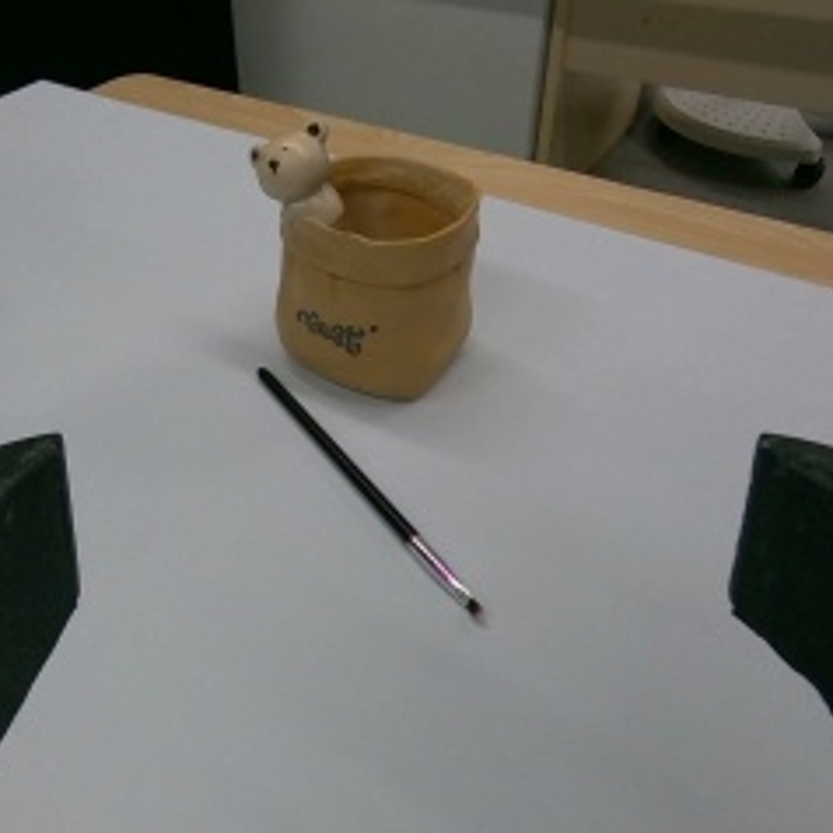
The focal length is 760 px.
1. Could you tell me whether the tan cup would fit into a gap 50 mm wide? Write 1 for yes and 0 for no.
0
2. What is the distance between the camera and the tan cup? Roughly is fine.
276 mm
